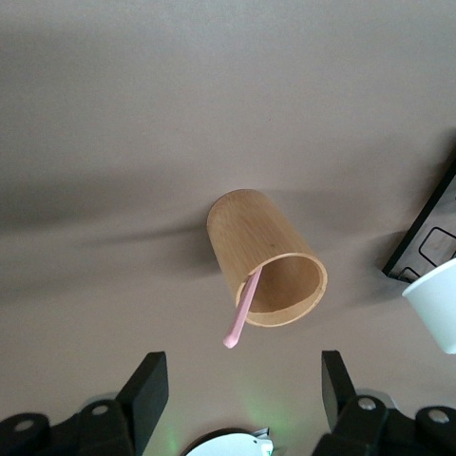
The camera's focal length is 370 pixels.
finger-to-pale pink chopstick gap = 2 inches.
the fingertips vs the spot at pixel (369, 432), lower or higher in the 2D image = Higher.
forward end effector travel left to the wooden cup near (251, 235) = 6 inches.
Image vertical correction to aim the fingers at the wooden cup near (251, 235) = Up.
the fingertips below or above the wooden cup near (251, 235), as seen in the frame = Below.
